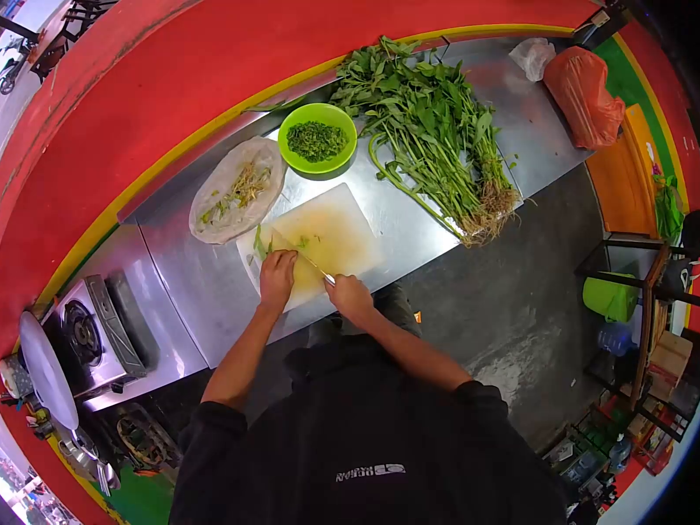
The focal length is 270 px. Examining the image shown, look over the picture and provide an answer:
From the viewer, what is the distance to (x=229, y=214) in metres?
0.58

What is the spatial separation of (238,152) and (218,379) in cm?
46.7

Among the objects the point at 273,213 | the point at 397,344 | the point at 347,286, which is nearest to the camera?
the point at 397,344

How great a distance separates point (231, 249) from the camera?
1.972 feet

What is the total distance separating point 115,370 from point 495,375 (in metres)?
2.05

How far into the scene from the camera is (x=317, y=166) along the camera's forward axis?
0.59 m

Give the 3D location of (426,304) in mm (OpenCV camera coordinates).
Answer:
(437, 237, 1471)

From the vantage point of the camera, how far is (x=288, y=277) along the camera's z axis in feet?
1.84

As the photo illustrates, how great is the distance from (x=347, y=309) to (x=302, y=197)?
0.28 metres

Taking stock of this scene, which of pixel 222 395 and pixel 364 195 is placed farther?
pixel 364 195

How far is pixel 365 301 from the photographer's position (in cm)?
51.8

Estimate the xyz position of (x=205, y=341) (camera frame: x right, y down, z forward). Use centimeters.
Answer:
(-37.3, 21.0, 60.7)

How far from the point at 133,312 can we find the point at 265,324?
0.51 metres

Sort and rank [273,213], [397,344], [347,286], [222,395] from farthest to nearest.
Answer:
[273,213] > [347,286] > [397,344] > [222,395]

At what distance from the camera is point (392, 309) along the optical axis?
2.994 ft

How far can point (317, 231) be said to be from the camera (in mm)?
608

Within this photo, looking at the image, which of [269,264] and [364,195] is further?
[364,195]

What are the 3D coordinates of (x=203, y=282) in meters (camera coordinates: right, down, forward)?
(-0.371, 0.052, 0.611)

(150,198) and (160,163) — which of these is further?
(150,198)

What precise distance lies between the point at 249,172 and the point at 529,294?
1.78 meters

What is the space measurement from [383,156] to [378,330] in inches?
15.67

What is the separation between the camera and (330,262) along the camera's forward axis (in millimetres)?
612

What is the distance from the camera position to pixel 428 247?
62.1 centimetres
